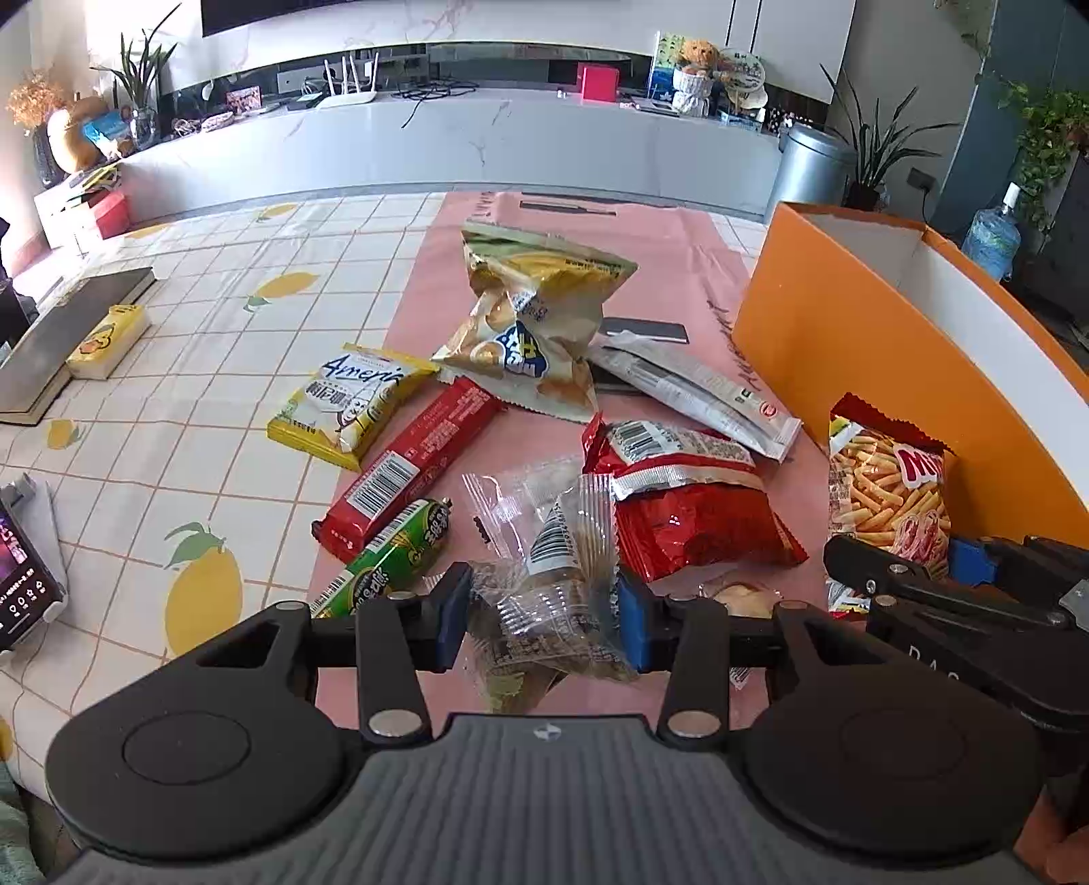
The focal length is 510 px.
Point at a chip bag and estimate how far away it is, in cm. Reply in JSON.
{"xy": [542, 290], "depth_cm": 26.2}
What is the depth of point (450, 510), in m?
0.243
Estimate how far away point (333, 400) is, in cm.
26.7
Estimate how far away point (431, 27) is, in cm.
126.0
